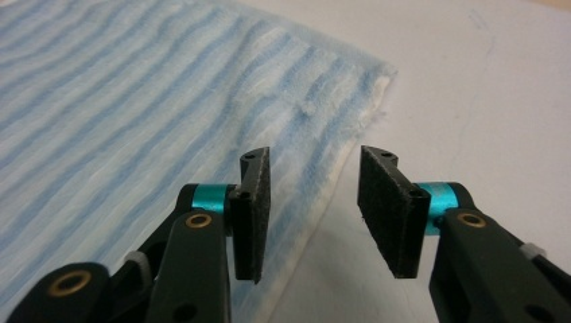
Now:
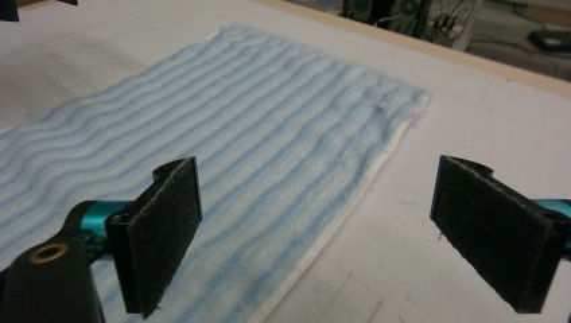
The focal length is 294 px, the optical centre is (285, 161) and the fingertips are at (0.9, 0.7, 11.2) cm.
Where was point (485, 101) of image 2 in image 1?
[480, 34]
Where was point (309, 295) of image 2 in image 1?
out of view
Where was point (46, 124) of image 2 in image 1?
out of view
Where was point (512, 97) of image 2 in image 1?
[517, 23]
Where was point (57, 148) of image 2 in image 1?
out of view
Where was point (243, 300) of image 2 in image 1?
out of view
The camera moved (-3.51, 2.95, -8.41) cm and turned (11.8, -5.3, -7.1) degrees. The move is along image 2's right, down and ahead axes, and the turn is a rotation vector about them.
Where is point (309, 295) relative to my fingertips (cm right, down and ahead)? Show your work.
Match in image 1: out of view, so can't triangulate
Depth by eye ≈ 15.1 cm
Right of the camera = (x - centre x) · depth / focal length = (309 - 285) · 15.1 / 294 = 1.2 cm
Down from the camera = (y - centre y) · depth / focal length = (295 - 161) · 15.1 / 294 = 6.9 cm
From the fingertips = (right, down, depth) - fingertips = (1.2, 6.9, 15.1) - (0.9, 0.7, 11.2) = (0.3, 6.2, 3.9) cm
Between the fingers? no
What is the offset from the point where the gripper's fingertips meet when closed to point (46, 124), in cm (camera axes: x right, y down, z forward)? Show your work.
Match in image 1: out of view, so can't triangulate
Depth by eye ≈ 24.8 cm
Right of the camera ≈ -20.4 cm
Down from the camera ≈ -3.1 cm
From the fingertips = (right, down, depth) - fingertips = (-20.4, -3.1, 24.8) - (0.9, 0.7, 11.2) = (-21.3, -3.8, 13.6) cm
Between the fingers? no
